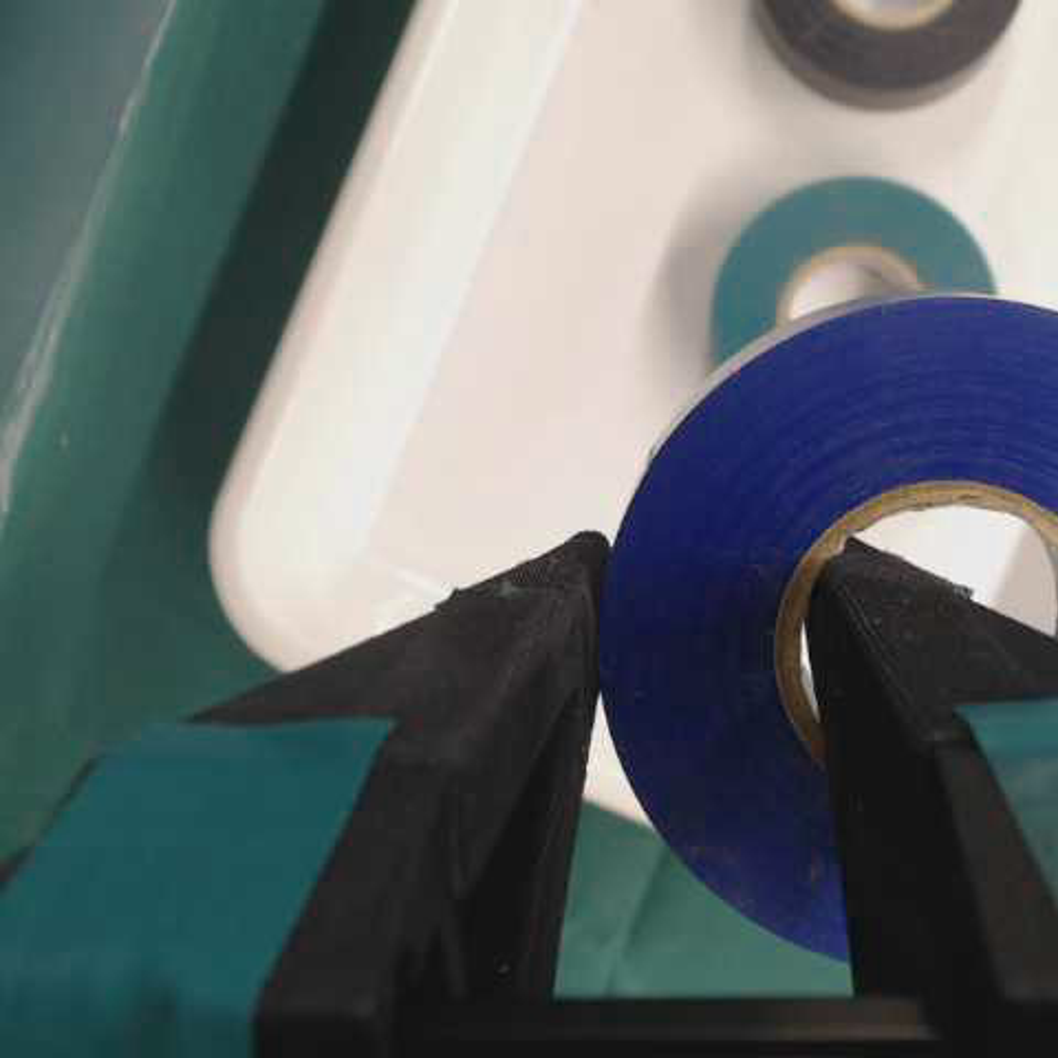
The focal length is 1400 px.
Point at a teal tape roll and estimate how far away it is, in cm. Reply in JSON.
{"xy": [873, 221], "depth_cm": 34.2}
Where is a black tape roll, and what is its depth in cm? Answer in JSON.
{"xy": [878, 60], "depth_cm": 34.3}
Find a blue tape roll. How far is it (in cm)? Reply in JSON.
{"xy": [865, 402], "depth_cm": 14.3}
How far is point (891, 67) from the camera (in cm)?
34.3
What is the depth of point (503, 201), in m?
0.363
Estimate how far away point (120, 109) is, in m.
0.363
